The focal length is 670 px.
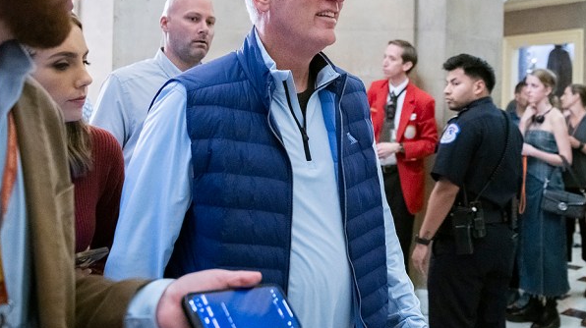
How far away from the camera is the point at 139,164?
1.62 meters

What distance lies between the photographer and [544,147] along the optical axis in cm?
464

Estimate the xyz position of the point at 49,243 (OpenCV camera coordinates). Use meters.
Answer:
(-0.32, 0.11, 0.91)

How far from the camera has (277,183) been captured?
5.17 ft

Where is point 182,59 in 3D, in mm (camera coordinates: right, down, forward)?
(-519, -493, 3151)

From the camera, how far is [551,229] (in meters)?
4.57

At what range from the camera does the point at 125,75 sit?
9.61 feet

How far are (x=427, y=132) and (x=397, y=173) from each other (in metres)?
0.37

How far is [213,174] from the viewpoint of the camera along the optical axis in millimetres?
1565

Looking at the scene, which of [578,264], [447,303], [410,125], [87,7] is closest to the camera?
[447,303]

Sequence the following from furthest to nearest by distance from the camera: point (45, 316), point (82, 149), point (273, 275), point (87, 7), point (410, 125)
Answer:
point (87, 7) → point (410, 125) → point (82, 149) → point (273, 275) → point (45, 316)

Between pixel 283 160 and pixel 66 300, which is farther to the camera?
pixel 283 160

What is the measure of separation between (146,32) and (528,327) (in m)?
3.65

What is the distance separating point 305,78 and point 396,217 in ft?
10.3

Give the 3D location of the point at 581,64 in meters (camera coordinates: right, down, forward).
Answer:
(5.31, -1.84, 11.97)

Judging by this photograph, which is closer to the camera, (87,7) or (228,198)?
(228,198)

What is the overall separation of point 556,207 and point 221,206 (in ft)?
11.4

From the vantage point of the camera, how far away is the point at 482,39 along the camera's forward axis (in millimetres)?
5196

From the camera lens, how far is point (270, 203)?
1565mm

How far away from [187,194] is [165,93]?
0.85ft

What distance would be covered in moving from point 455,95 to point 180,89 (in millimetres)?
1951

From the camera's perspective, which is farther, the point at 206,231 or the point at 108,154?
the point at 108,154

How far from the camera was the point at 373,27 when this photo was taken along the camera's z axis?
16.3 feet
